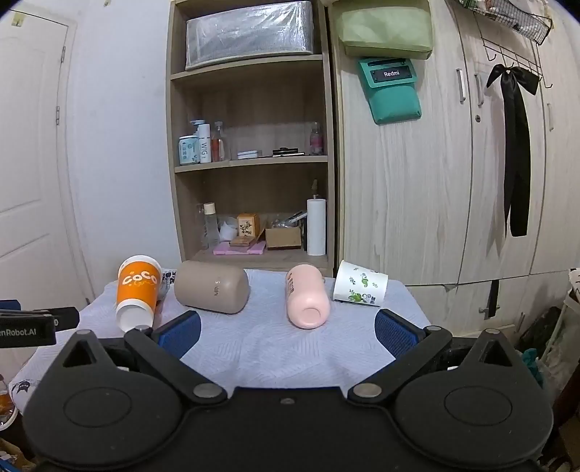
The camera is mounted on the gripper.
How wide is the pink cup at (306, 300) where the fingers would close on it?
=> 6.0 cm
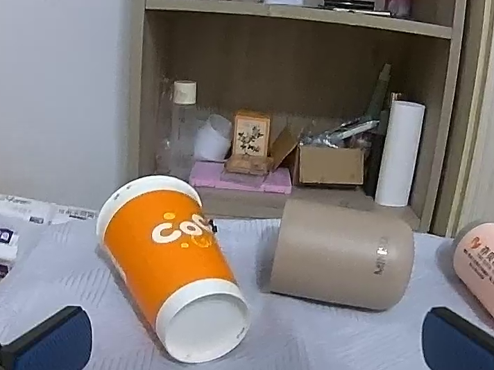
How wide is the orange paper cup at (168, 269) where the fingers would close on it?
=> 7.0 cm
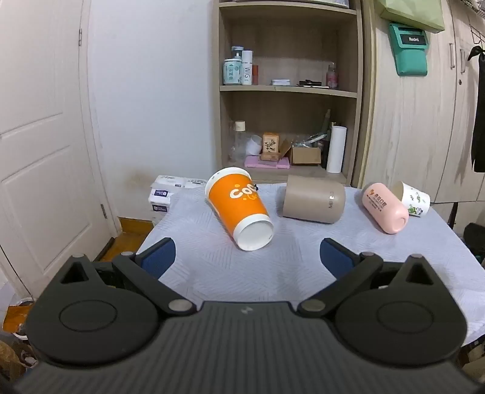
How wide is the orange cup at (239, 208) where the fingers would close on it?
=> 7.1 cm
